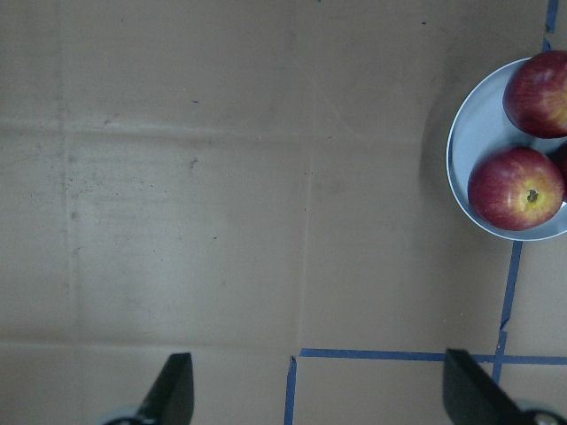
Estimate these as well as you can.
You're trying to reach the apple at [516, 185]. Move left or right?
Right, no doubt.

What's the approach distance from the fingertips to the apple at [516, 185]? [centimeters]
20.8 cm forward.

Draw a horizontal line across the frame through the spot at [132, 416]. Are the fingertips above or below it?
In the frame, the fingertips are above the spot at [132, 416].

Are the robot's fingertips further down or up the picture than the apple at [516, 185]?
The robot's fingertips are further down in the picture.

